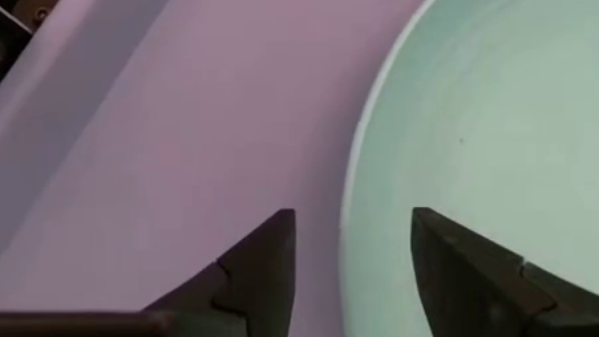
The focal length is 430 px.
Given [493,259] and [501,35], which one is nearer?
[493,259]

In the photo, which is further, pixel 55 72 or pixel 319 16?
pixel 319 16

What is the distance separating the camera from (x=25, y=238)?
141 millimetres

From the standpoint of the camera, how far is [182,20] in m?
0.15

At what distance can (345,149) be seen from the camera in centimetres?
15.3

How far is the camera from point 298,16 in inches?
6.20

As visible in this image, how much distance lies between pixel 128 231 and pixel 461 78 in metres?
0.12

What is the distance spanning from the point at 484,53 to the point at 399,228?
0.211 ft

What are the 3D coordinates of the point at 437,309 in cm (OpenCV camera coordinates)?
(2.9, 2.9, 8.9)

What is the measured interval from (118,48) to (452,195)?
0.12 m

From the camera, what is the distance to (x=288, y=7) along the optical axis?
6.21 inches

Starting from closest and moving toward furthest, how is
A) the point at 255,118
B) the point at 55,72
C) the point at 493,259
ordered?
the point at 493,259 < the point at 55,72 < the point at 255,118

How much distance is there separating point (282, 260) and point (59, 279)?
9.7cm

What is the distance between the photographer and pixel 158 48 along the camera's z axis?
5.99 inches

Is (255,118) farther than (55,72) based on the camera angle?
Yes

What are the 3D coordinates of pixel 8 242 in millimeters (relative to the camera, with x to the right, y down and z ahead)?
(-93, 24, 140)

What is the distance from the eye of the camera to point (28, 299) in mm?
140

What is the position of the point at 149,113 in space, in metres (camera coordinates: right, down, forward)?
(-0.052, -0.019, 0.150)

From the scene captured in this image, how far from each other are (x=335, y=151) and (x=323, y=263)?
0.128 ft

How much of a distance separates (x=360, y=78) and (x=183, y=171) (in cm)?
7.1

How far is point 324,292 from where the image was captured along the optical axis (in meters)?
0.15

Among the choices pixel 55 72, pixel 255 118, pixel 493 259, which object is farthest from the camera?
pixel 255 118

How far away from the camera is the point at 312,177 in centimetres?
15.1
